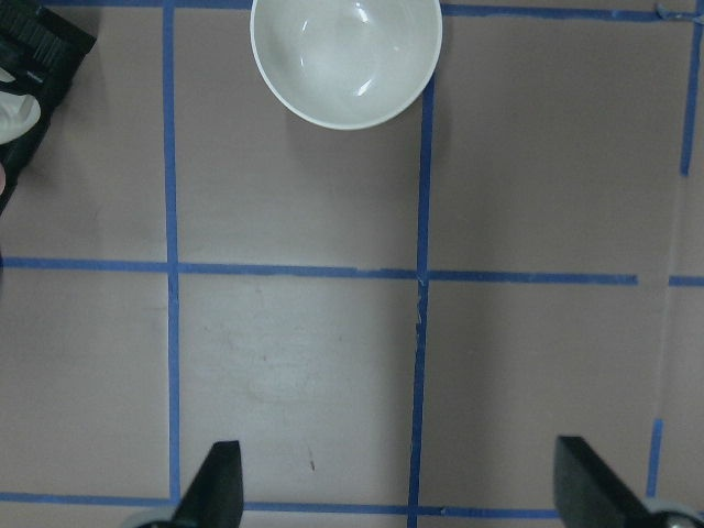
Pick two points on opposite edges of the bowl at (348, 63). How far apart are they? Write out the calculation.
Actual size ≈ 14.3 cm
Opposite edges: (257, 64), (436, 64)
Size in the image = 436 - 257 = 179 px
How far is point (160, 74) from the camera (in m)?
0.465
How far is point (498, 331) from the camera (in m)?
0.494
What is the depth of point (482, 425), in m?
0.506
